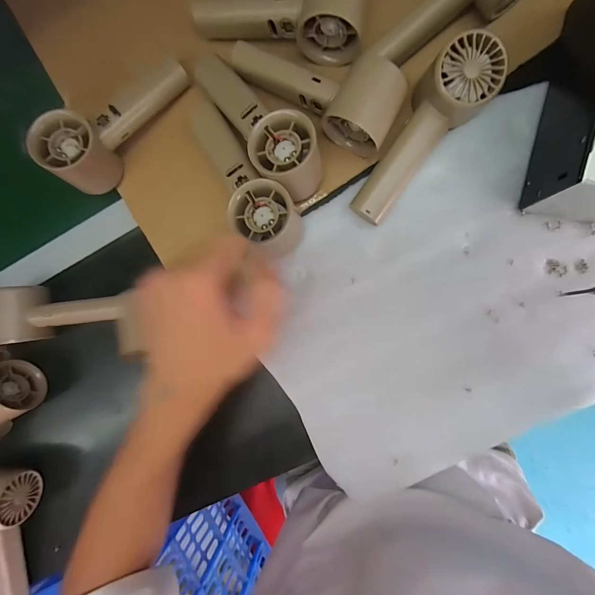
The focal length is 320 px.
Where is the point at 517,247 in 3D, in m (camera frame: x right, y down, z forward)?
(0.199, -0.046, 0.285)

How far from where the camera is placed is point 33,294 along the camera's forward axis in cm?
33.6

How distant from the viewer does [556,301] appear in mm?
283

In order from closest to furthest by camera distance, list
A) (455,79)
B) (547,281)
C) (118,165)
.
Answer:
(455,79)
(547,281)
(118,165)

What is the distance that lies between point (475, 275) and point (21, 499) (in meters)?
0.519

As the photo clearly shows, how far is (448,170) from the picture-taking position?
0.291 m

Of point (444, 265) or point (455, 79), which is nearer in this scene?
point (455, 79)

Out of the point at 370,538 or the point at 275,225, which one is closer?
the point at 275,225

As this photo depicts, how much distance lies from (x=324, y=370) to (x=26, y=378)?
0.331 metres

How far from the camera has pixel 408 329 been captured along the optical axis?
1.007 feet

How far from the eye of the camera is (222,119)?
0.978ft

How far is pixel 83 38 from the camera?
34.9 centimetres

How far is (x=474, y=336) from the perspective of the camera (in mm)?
295

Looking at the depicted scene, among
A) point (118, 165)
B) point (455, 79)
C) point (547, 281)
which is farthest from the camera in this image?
point (118, 165)

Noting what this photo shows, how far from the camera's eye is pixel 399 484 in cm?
30.3

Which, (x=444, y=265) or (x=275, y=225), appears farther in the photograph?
(x=444, y=265)

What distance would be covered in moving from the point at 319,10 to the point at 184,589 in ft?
2.250

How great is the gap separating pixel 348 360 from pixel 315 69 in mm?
279

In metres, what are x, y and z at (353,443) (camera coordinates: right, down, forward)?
(0.056, 0.145, 0.313)

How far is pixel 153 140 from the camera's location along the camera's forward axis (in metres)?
0.320

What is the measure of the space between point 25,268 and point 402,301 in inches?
16.78

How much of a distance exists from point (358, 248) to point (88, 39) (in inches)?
14.89

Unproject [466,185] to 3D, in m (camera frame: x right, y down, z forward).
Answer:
(0.156, -0.104, 0.292)
